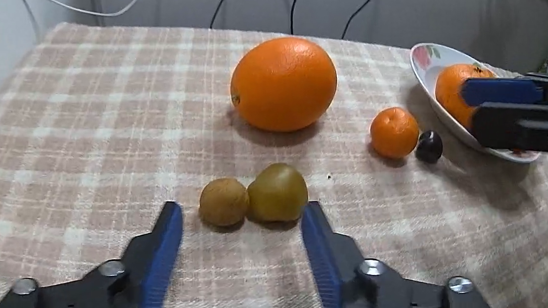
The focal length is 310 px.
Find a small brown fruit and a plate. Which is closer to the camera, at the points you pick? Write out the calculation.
Small brown fruit: pixel (224, 198), depth ~ 15.1 cm
Plate: pixel (428, 57), depth ~ 29.1 cm
Comparison: 15.1 < 29.1
Closer: small brown fruit
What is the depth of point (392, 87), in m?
0.282
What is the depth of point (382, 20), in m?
0.518
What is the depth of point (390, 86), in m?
0.284
